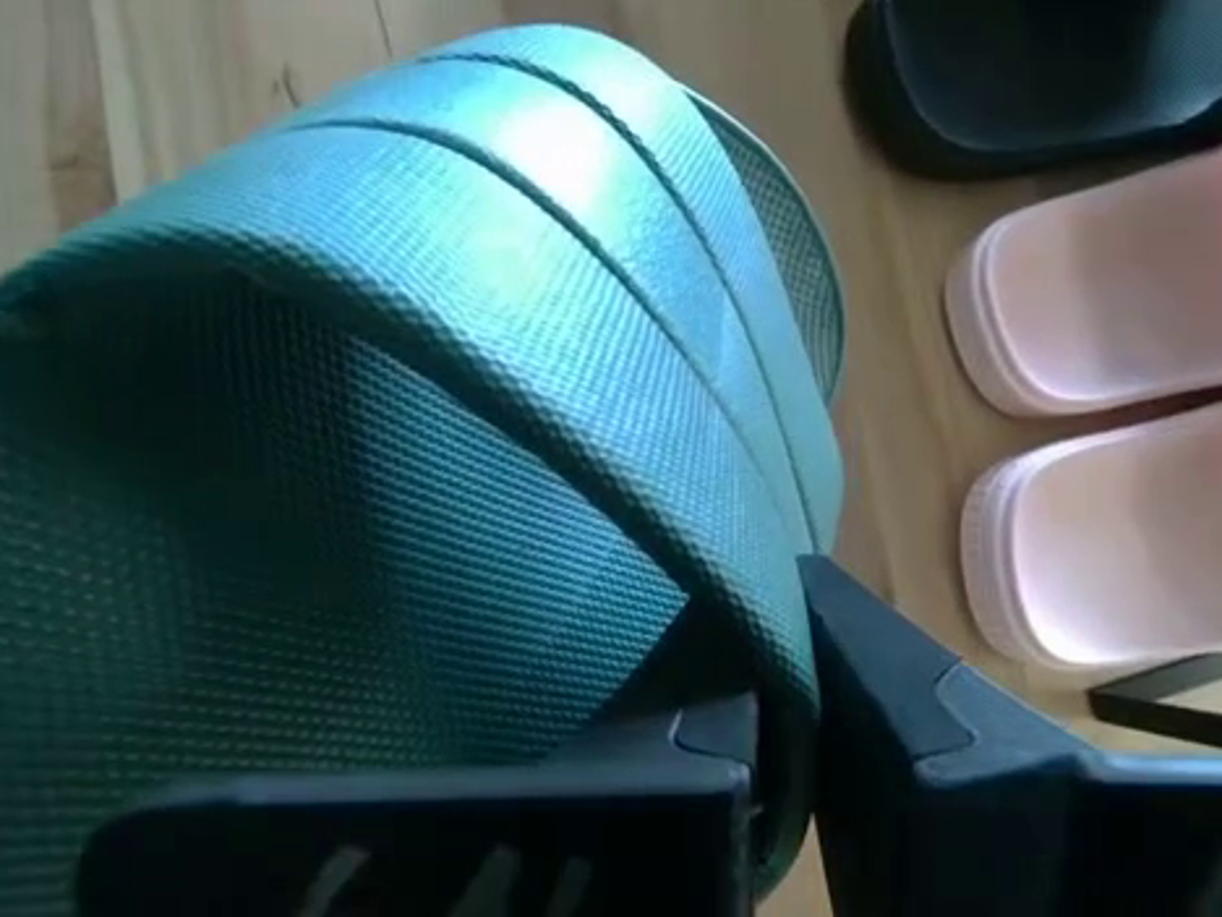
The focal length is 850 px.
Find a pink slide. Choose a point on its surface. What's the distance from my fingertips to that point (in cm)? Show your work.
Where the fingertips would meet: pixel (786, 592), depth ≈ 10.9 cm
Pink slide: pixel (1189, 278), depth ≈ 31.9 cm
Forward = object depth − fingertip depth = 31.9 − 10.9 = 21.0 cm
Right of the fingertips ≈ 17.4 cm
Down from the fingertips ≈ -8.3 cm
Straight-line distance = √(forward² + right² + down²) = √(21.0² + 17.4² + (-8.3)²) = 28.5 cm
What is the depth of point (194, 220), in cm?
6.7
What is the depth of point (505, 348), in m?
0.068
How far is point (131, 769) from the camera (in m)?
0.098
